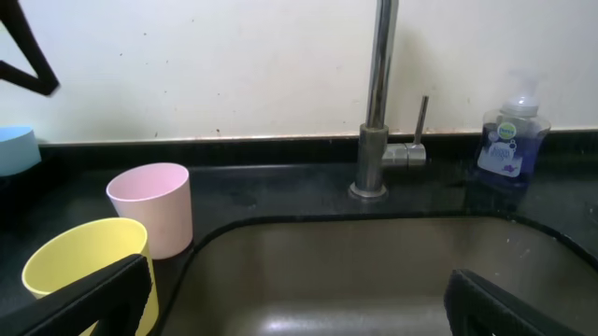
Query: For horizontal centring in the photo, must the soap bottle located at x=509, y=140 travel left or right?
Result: left
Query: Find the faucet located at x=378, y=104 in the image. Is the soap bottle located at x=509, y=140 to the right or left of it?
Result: right
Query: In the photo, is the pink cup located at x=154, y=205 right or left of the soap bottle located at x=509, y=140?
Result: left
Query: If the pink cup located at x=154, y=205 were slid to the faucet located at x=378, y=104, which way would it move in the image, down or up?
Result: up
